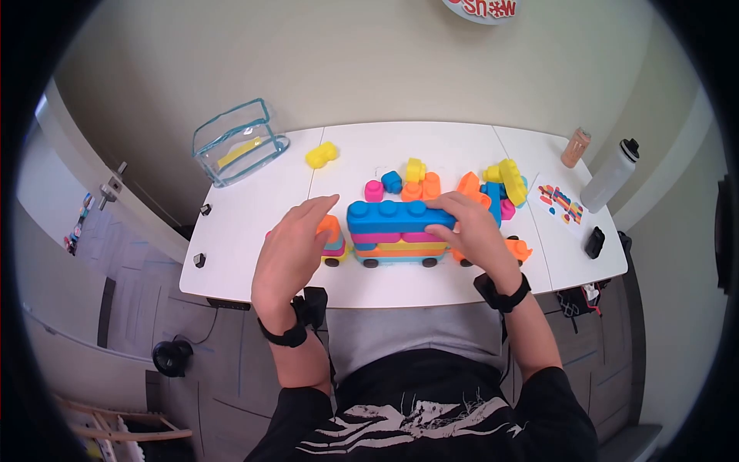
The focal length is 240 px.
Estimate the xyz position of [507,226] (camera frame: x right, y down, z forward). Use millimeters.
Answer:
(326, -21, 516)

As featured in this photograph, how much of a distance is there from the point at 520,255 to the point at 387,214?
1.072ft

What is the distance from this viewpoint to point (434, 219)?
0.362m

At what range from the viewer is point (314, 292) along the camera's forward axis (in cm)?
30.9

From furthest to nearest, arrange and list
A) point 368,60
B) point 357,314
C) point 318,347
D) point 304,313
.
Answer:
point 368,60 → point 357,314 → point 318,347 → point 304,313

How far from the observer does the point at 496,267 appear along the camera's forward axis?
30.6 cm

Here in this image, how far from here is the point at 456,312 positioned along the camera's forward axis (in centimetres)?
53.2

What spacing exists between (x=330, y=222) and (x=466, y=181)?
346 mm

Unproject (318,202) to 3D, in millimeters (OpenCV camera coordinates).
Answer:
(-73, -42, 298)

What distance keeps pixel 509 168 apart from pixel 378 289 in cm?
45.3

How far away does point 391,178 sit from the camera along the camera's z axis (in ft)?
1.864

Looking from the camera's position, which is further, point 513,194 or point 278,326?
point 513,194

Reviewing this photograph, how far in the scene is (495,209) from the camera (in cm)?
49.7

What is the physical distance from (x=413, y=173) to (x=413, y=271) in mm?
227

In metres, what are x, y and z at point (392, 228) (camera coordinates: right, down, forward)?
(0.029, -0.010, 0.377)

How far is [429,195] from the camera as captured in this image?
0.538m

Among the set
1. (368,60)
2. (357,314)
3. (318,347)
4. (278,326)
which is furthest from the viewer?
(368,60)

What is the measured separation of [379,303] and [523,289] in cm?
28.7

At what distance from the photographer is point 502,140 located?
0.679 m

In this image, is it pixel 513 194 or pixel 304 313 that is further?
pixel 513 194

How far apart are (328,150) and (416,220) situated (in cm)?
40.2

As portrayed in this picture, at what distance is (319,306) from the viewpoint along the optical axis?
12.28 inches

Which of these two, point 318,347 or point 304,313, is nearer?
point 304,313
